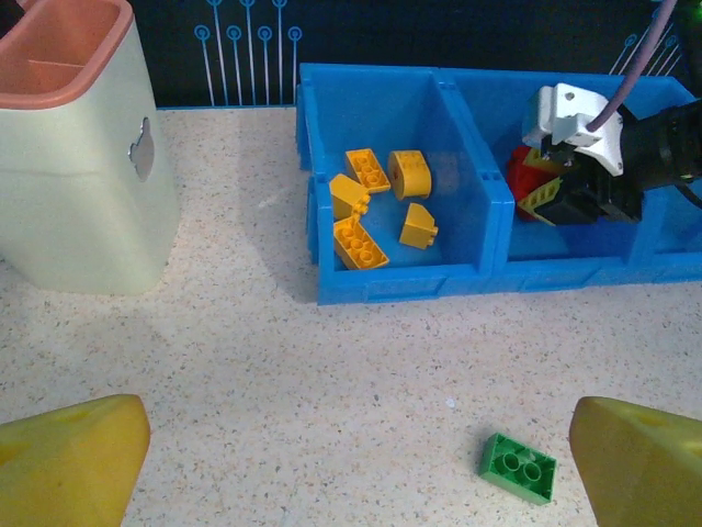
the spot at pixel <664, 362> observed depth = 40.8 cm.
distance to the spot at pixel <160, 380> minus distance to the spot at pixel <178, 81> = -20.8 cm.
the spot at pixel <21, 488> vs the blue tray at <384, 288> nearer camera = The spot at pixel <21, 488>.
